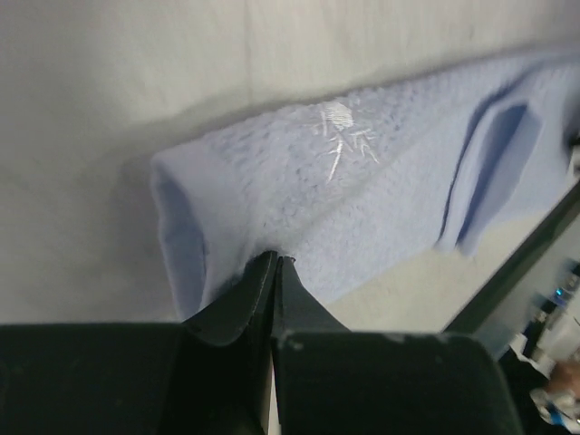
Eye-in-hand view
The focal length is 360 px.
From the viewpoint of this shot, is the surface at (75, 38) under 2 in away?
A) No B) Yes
A) No
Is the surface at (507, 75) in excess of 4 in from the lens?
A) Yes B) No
A) Yes
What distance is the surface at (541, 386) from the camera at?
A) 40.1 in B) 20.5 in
A) 40.1 in
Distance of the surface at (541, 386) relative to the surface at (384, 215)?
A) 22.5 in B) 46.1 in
B) 46.1 in
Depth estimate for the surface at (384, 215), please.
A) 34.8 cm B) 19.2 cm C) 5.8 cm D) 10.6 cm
B) 19.2 cm
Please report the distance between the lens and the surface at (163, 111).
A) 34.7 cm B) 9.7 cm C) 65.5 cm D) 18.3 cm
B) 9.7 cm
